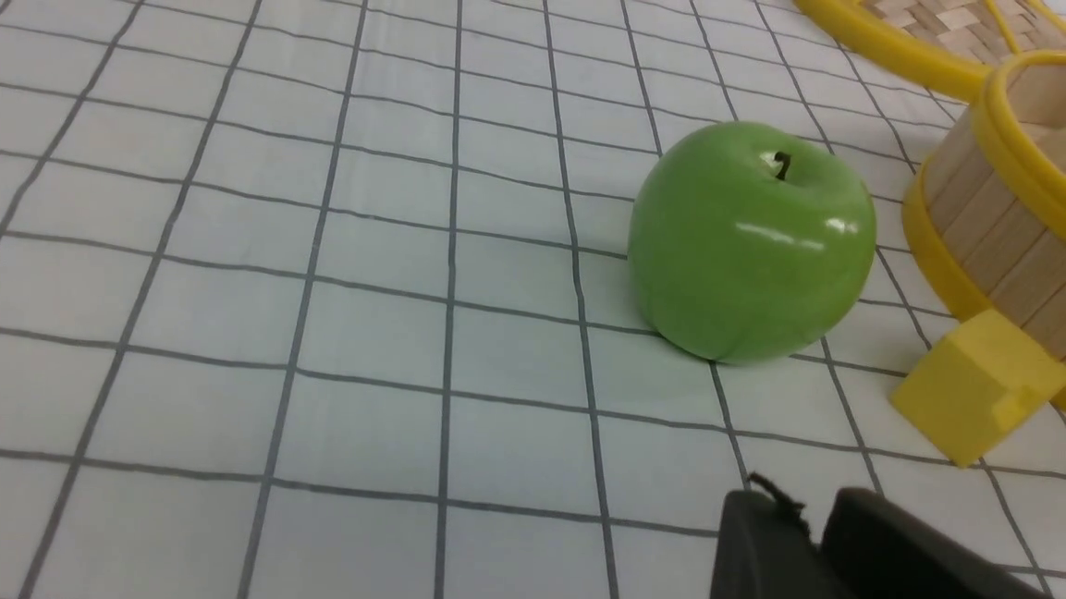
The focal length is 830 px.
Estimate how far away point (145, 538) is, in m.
0.208
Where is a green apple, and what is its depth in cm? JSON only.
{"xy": [752, 218], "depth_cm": 25.3}
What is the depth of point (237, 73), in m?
0.352
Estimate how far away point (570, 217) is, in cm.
33.7
